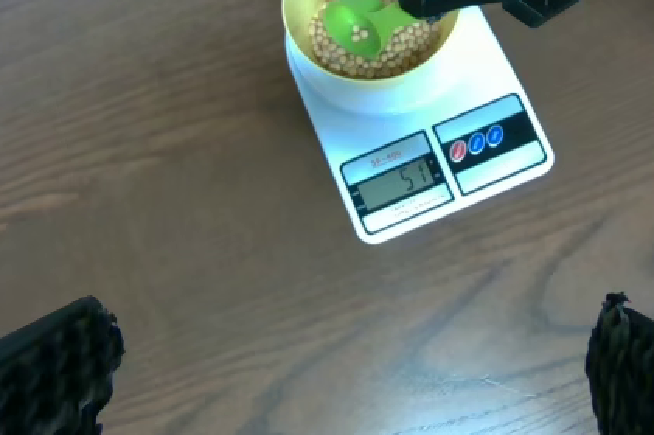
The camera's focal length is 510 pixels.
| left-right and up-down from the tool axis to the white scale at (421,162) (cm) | right: 4.6 / down: 9.1 |
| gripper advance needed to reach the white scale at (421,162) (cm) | 25.4 |
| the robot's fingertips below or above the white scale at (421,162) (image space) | below |
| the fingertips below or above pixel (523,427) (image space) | above |
